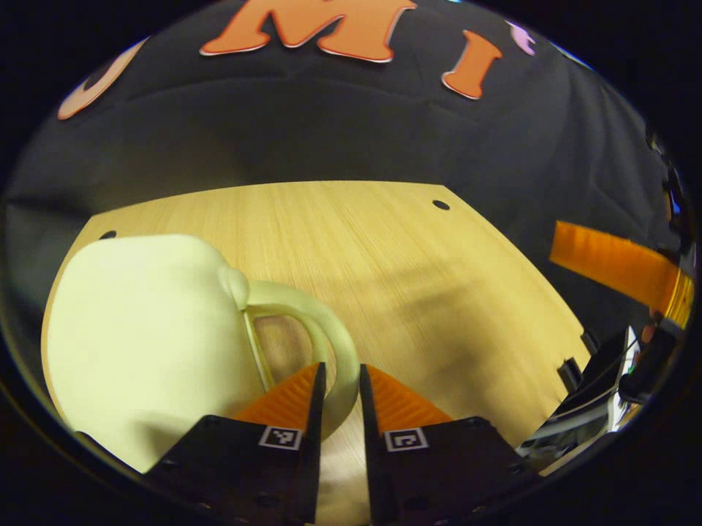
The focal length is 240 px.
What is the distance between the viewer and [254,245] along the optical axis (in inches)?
16.02

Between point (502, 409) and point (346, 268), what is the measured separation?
375 mm

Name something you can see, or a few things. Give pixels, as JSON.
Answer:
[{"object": "handle", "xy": [323, 329]}, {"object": "green mug", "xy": [148, 343]}]

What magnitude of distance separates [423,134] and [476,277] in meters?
0.43

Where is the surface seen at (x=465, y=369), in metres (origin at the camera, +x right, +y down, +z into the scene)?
(0.167, 0.174, 0.278)

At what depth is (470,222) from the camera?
1.903 ft

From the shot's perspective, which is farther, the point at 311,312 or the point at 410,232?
the point at 410,232

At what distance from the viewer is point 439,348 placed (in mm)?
302

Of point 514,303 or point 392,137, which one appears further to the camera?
point 392,137

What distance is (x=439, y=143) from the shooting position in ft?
1.81

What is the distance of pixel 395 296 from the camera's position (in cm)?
37.1

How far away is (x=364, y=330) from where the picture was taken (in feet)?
1.03

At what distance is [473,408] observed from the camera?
0.23 m

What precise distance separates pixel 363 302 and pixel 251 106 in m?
0.48

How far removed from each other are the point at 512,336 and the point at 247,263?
1.612 ft

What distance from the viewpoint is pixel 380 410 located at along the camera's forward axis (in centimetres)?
8.2

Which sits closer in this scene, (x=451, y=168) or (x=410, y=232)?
(x=410, y=232)

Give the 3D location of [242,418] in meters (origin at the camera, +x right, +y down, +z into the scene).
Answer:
(-0.044, 0.072, 0.068)
